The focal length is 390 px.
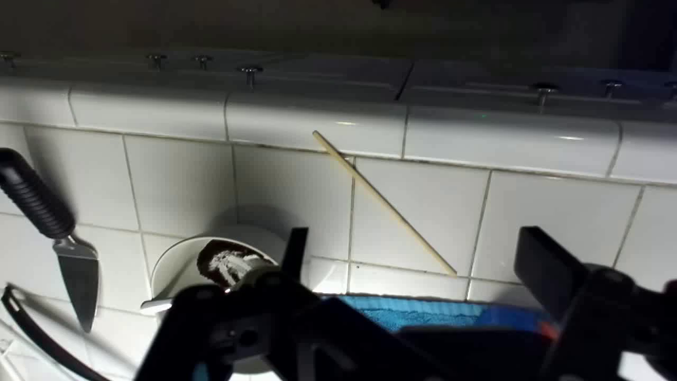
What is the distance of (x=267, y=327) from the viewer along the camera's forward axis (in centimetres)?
11.5

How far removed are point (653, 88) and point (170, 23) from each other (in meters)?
0.873

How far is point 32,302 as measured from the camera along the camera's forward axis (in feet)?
1.679

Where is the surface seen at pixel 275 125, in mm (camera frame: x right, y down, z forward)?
(-58, -61, 344)

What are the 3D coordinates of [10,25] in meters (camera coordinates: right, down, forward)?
(-0.802, -0.409, 0.942)

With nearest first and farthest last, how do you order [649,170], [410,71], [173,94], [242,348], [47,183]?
[242,348] → [649,170] → [173,94] → [410,71] → [47,183]

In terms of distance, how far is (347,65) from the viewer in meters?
0.404

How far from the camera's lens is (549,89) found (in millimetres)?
325

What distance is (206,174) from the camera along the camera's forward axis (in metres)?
0.381

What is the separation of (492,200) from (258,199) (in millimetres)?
215

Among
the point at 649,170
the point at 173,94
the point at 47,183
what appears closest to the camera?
the point at 649,170

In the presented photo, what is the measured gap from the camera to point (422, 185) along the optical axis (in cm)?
33.8

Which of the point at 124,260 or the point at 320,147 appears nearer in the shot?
the point at 320,147

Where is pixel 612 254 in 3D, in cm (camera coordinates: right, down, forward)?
(22.8, 5.1, 32.6)

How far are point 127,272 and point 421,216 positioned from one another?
0.346 metres

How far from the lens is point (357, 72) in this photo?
1.257 feet

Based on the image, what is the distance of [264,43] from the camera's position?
2.687 ft

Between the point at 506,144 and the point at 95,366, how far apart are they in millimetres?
588

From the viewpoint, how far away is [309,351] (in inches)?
3.73

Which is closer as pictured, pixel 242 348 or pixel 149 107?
pixel 242 348

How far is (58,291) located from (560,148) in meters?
0.584

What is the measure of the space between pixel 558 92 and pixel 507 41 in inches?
17.72

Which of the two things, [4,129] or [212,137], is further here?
[4,129]
